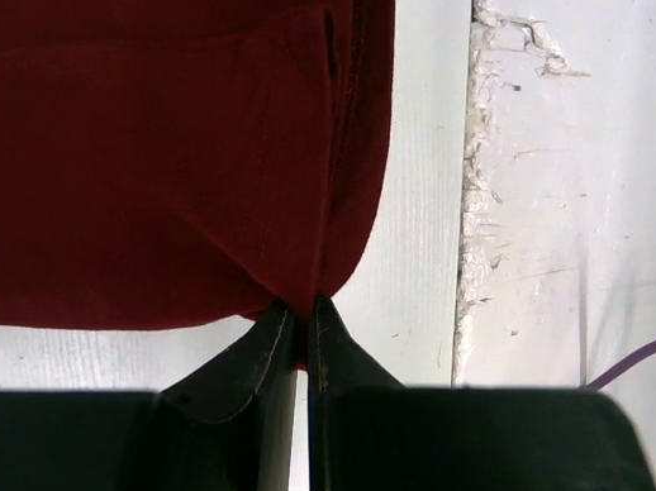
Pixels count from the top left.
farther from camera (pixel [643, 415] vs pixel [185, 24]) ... Pixel [643, 415]
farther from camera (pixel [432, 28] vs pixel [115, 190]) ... Pixel [432, 28]
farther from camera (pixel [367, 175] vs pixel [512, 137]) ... Pixel [512, 137]
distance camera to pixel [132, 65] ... 18cm
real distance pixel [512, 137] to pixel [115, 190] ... 23cm
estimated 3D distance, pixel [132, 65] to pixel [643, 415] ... 44cm
